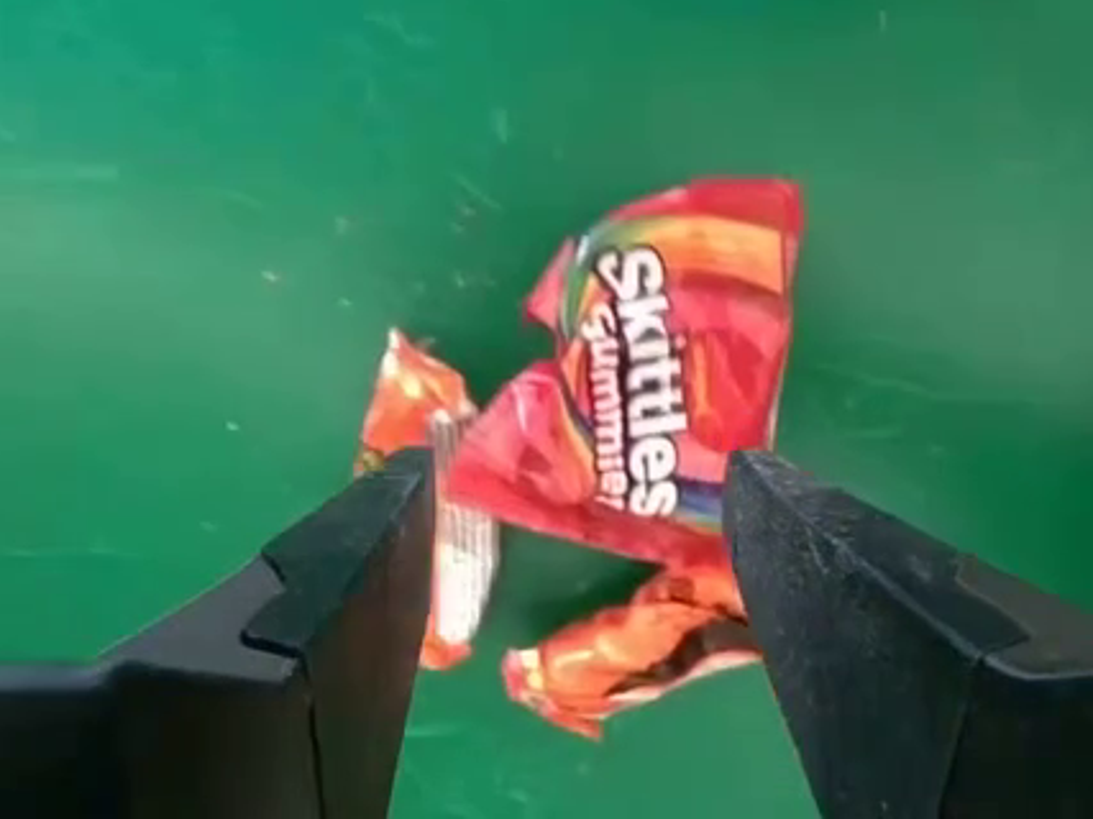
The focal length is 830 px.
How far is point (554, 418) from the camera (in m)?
0.173
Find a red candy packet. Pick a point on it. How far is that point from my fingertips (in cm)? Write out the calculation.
Where the fingertips would meet: at (607, 495), depth ≈ 10.9 cm
Red candy packet: at (605, 436), depth ≈ 17.2 cm
Forward = object depth - fingertip depth = 17.2 - 10.9 = 6.3 cm
Right of the fingertips ≈ 0.6 cm
Down from the fingertips ≈ -0.2 cm
Total distance = √(forward² + right² + down²) = √(6.3² + 0.6² + (-0.2)²) = 6.3 cm
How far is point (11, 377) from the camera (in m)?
0.227
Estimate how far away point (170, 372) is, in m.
0.222
